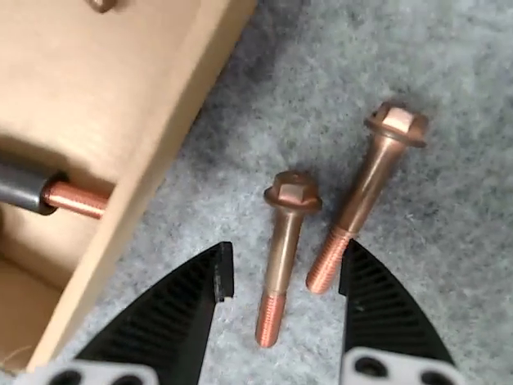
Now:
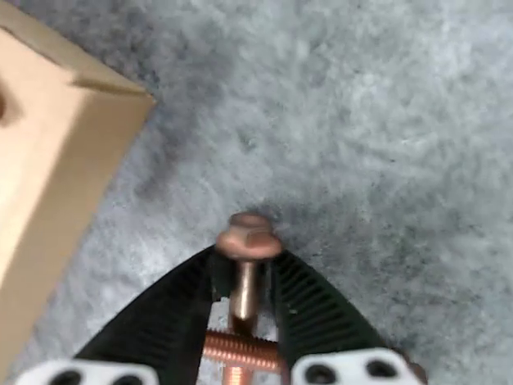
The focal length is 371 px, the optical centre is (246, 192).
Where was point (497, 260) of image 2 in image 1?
out of view
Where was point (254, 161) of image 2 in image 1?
[364, 40]
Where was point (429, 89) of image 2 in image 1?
out of view
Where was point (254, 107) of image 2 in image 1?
out of view
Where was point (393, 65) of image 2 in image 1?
out of view
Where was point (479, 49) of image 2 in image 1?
out of view
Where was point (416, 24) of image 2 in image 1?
out of view
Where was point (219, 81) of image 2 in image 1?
out of view
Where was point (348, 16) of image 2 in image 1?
out of view
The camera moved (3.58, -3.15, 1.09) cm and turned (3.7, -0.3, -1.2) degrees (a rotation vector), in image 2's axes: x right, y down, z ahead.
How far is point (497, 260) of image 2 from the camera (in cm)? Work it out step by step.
In image 1: out of view, so can't triangulate
Depth ≈ 10.7 cm
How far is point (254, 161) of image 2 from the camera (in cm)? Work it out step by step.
In image 1: (364, 40)
Lens distortion: small
Corrected for the turn = (364, 40) rotated by (-3.7, 0.3, 1.2) degrees = (366, 70)
Parallax in x = 366 - 254 = 112 px
Pixels from centre = 366 - 246 = 120 px
Depth = (focal length × move right - pixels from centre × move ahead) / parallax = (371 × 3.58 - 120 × 1.09) / 112 = (1328.18 - 130.8) / 112 = 1197.38 / 112 = 10.7 cm
